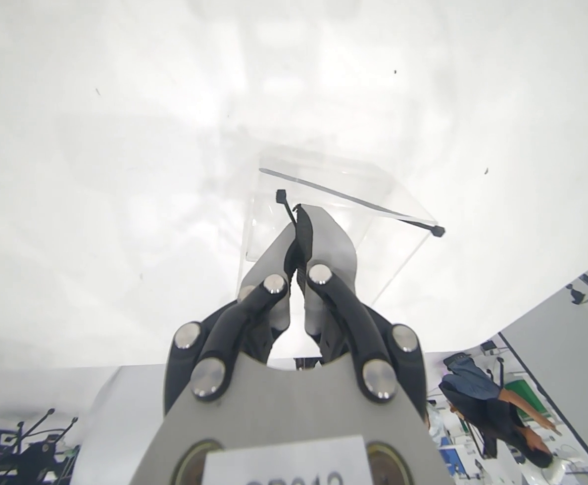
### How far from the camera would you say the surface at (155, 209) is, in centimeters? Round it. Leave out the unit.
14

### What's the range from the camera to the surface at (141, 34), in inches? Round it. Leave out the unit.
3

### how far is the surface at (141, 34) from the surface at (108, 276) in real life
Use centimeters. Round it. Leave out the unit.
17

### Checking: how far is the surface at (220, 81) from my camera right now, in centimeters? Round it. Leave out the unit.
9

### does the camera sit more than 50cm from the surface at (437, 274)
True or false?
false

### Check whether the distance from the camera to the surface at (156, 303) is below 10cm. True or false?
false

